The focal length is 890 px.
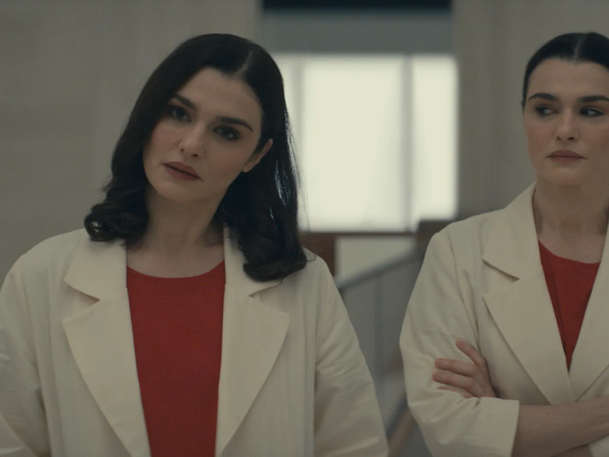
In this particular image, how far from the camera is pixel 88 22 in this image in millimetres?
4664

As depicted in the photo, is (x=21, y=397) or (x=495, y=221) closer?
(x=21, y=397)

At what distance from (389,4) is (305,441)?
9165 millimetres

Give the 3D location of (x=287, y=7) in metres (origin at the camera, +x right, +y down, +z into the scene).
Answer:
(-0.20, -2.57, 10.40)

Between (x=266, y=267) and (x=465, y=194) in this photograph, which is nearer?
(x=266, y=267)

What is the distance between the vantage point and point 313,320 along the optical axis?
2155 millimetres

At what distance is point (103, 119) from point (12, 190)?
59cm

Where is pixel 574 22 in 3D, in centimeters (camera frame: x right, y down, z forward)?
(129, -98, 420)

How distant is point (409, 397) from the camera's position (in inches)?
90.2

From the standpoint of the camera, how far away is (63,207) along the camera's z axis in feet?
15.3

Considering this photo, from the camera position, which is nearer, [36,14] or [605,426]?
[605,426]

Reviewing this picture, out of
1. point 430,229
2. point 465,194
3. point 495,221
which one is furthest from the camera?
point 465,194

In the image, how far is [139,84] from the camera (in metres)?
4.10

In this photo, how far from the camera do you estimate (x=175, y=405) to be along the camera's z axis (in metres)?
2.01

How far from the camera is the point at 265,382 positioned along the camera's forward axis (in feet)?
6.81

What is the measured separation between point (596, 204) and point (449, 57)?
8.57 meters

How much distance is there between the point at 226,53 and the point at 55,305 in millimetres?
680

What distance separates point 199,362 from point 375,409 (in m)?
0.47

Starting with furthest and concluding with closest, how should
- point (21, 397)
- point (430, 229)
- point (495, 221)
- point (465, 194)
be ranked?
point (465, 194) > point (430, 229) > point (495, 221) > point (21, 397)

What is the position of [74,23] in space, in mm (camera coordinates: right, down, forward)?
(-1195, -1067, 4727)

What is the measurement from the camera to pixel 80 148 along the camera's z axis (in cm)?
462

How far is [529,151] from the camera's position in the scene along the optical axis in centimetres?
219

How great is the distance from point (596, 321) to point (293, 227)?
0.80m
